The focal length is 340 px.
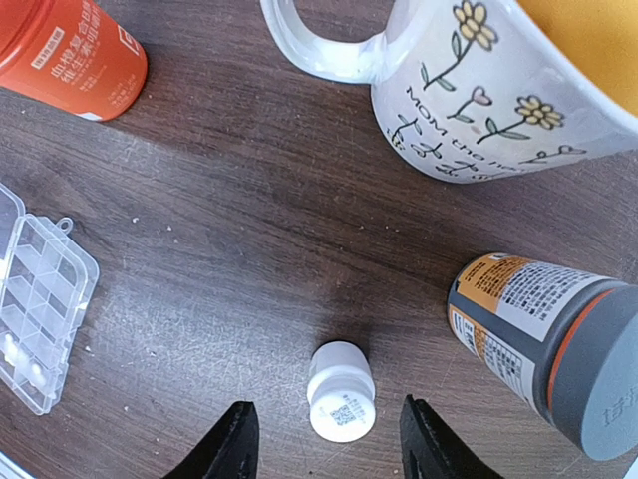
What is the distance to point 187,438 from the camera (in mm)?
170

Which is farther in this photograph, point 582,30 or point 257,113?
point 257,113

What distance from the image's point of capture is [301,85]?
15.8 centimetres

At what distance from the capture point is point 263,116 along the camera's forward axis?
0.159m

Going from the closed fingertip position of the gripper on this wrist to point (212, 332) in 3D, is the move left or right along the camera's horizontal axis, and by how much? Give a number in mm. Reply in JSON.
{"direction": "left", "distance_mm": 60}

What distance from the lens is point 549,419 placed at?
7.7 centimetres

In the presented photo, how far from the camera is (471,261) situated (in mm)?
161

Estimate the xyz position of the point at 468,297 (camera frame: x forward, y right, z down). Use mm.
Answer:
(142, 65, 28)

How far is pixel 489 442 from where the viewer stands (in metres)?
0.172

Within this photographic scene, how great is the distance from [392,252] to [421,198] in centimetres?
3.1

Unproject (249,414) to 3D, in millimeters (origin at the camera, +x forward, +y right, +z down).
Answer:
(88, -22, 52)

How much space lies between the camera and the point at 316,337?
166 mm

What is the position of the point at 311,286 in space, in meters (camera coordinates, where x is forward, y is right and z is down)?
(0.164, -0.006, 0.025)

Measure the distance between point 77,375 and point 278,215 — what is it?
6.80 inches

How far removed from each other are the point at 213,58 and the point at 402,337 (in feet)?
0.583

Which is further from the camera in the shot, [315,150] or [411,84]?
[315,150]

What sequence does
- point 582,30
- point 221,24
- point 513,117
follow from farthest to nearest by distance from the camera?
point 221,24
point 582,30
point 513,117

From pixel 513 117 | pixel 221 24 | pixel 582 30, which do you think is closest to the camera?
pixel 513 117

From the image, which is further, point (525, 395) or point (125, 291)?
point (125, 291)

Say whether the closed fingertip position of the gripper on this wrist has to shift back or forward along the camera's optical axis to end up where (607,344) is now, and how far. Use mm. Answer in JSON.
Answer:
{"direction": "back", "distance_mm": 33}

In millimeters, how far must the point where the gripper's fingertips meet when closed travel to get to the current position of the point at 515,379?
63

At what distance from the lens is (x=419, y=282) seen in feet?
0.540

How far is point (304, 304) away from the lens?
0.165 m

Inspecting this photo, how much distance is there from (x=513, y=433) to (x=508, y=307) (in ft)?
0.444

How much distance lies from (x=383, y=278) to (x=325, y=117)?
0.085 meters

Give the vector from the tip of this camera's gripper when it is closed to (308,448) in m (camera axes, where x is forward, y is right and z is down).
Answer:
(0.078, -0.011, 0.069)

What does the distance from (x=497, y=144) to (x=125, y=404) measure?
0.233 metres
